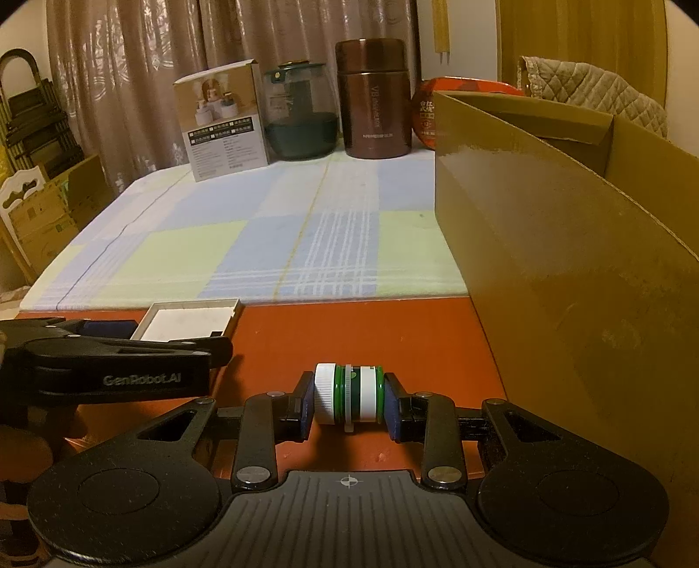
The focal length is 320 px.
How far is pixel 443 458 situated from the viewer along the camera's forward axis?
0.206ft

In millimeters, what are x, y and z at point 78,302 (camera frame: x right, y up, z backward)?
(-298, 1, -272)

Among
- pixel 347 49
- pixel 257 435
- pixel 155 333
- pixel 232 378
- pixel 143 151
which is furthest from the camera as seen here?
pixel 143 151

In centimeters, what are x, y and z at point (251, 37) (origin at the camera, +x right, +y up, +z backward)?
(-38.9, 107.2, -95.8)

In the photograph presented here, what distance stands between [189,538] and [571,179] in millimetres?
128

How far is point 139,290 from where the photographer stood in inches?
10.72

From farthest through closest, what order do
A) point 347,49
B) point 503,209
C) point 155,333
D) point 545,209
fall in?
1. point 347,49
2. point 155,333
3. point 503,209
4. point 545,209

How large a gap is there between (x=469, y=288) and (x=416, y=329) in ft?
0.172

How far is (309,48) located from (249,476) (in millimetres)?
1422

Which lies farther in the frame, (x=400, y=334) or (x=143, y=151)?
(x=143, y=151)

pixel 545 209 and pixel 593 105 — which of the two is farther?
pixel 593 105

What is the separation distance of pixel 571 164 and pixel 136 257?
399mm

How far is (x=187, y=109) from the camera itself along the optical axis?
0.400 m

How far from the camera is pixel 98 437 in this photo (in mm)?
158

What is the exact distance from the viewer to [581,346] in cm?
8.7

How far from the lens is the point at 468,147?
173mm

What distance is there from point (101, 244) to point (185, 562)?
1.587ft

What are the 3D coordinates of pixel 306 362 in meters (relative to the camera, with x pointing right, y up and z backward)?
(-0.026, -0.036, -0.198)

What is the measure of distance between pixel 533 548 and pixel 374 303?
20.2 centimetres

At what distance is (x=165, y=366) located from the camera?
0.125m

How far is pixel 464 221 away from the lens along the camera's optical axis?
213mm

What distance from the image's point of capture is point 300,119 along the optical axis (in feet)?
1.464

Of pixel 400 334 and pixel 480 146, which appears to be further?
pixel 400 334
